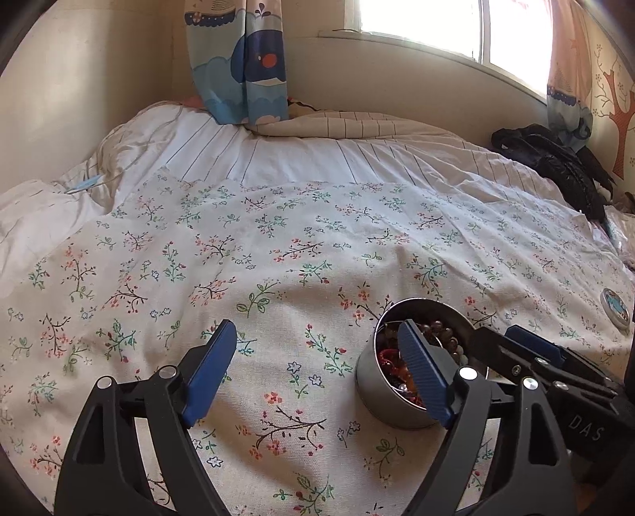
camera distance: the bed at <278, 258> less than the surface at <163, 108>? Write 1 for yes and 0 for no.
1
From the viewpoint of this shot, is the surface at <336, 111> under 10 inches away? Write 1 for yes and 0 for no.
0
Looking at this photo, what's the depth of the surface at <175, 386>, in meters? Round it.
0.06 meters
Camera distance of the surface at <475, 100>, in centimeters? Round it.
74 centimeters
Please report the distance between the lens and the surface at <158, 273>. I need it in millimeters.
236 millimeters
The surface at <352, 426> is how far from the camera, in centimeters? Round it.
14 centimeters
